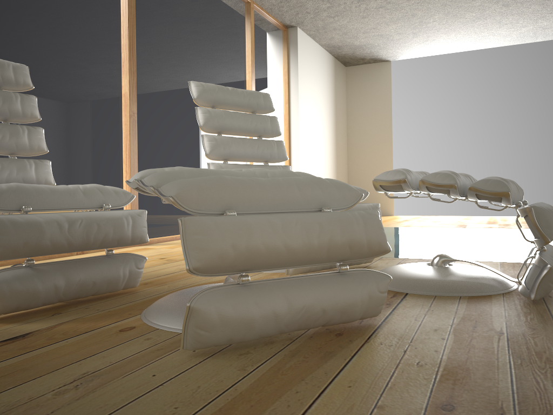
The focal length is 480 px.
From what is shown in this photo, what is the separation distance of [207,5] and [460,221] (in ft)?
12.5

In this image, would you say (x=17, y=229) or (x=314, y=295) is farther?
(x=17, y=229)

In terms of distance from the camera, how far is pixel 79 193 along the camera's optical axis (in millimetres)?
1618

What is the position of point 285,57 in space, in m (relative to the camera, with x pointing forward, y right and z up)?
(6.00, 0.12, 1.70)

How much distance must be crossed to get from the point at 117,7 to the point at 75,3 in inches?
15.3

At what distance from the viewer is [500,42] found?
6.75 metres

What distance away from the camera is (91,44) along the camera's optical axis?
3.10 m

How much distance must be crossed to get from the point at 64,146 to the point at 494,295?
2.47 m

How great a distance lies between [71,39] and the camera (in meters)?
2.96

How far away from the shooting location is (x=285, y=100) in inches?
235

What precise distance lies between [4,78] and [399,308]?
6.19 feet

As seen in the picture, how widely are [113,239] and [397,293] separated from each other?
3.22 feet

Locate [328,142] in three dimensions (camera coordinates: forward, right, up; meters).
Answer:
(7.00, 0.76, 0.73)

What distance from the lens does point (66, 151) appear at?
2.91 metres

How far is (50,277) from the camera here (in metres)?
1.45

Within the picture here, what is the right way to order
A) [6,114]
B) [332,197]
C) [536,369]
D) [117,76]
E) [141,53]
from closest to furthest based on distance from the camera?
[536,369] → [332,197] → [6,114] → [117,76] → [141,53]

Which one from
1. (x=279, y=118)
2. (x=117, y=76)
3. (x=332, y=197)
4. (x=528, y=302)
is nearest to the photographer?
(x=332, y=197)

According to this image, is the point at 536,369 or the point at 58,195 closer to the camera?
the point at 536,369

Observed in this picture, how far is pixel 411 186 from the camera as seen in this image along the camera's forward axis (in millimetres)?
1694

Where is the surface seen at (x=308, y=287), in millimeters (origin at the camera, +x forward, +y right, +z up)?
(1141, 77, -224)

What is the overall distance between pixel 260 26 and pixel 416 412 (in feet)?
16.8

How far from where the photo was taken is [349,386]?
2.82 feet

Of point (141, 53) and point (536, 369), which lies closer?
point (536, 369)
